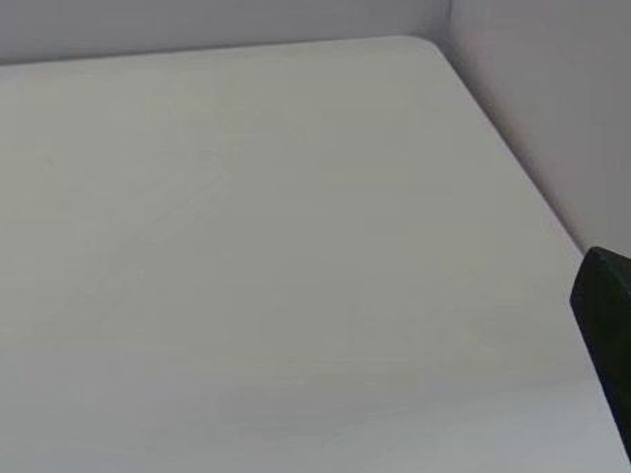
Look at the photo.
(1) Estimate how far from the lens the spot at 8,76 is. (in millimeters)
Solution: 658 mm
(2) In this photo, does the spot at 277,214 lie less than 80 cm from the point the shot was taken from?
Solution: yes
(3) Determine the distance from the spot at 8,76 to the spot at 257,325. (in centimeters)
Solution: 35.5 cm
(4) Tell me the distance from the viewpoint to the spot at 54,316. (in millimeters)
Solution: 420 mm
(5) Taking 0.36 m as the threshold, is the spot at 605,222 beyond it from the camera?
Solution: yes
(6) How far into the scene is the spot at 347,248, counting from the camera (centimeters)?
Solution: 47.7 cm
